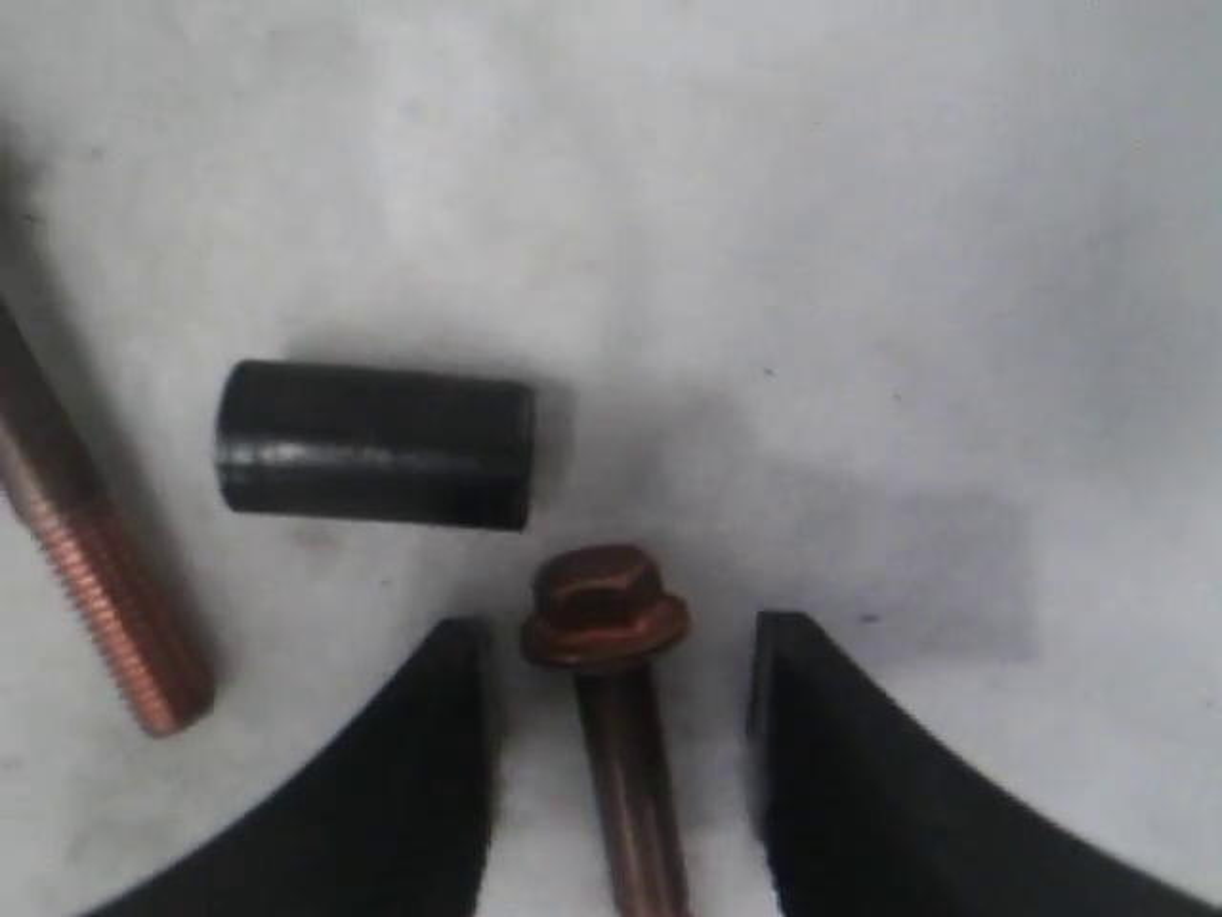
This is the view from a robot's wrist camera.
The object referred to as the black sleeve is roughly 33mm long.
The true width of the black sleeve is 16mm.
